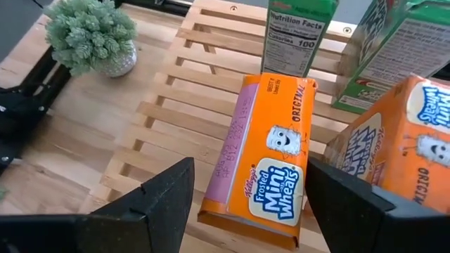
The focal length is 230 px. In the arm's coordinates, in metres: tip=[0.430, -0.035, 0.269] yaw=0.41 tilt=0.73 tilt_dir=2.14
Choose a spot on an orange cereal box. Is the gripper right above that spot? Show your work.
Orange cereal box: at (264, 158)
Spot straight below the gripper: (250, 165)
Offset right in the picture ~ 0.006 m
Offset up in the picture ~ -0.001 m
Picture right, in the arm's axes = (cos(yaw), sin(yaw)) = (cos(0.41), sin(0.41)) = (0.917, 0.399)
Picture up, in the arm's axes = (-sin(yaw), cos(yaw)) = (-0.399, 0.917)
Move = offset right * picture right + offset up * picture up = 0.006 * (0.917, 0.399) + (-0.001) * (-0.399, 0.917) = (0.006, 0.001) m
Target = tip + move = (0.430, -0.035) + (0.006, 0.001) = (0.436, -0.034) m
Distance to move = sqrt(0.006**2 + 0.001**2) = 0.006 m
Lined up (within 0.02 m)? 0.006 < 0.02, so yes
